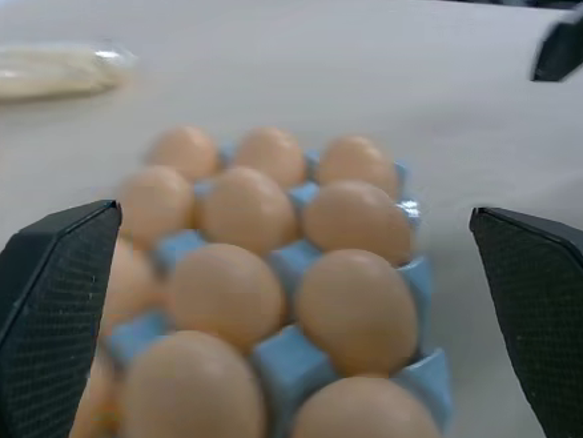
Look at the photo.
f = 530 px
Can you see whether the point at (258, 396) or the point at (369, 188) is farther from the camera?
The point at (369, 188)
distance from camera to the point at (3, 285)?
2.5 inches
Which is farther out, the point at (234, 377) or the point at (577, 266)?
The point at (234, 377)
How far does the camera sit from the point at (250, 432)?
5.7 inches
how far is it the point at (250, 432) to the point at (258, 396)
0.5 inches
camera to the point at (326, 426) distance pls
5.6 inches
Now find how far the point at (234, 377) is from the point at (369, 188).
4.3 inches
